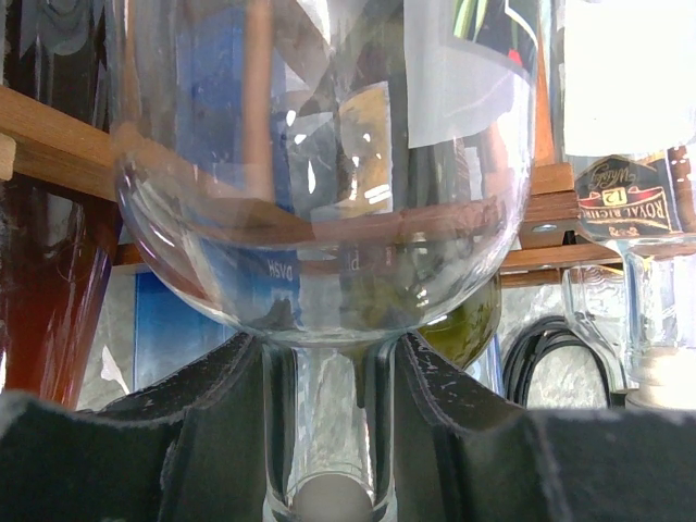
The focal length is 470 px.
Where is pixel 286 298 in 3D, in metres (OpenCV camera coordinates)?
(-0.013, 0.008, 0.100)

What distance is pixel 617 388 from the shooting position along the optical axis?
26.9 cm

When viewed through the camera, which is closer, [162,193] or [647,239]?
[162,193]

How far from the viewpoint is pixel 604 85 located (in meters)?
0.23

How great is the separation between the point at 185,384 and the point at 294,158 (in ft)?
0.15

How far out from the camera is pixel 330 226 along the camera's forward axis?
0.307ft

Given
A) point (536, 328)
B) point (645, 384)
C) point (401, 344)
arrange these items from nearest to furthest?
point (401, 344), point (645, 384), point (536, 328)

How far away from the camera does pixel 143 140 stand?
0.10m

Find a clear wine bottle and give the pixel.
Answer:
[320,185]

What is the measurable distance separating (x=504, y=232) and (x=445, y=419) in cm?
5.5

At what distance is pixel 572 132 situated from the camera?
0.24 meters

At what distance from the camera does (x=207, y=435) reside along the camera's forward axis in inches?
2.69

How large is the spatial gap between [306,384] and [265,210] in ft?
0.15

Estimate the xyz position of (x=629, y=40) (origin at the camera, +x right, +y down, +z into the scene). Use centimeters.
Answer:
(13.6, -10.7, 22.4)

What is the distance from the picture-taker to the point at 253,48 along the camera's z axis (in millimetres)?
87

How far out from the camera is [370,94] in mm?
91

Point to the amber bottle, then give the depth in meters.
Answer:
(37,294), 0.150 meters

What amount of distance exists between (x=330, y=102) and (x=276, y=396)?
7.4 cm

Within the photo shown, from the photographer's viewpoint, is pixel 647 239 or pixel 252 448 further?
pixel 647 239
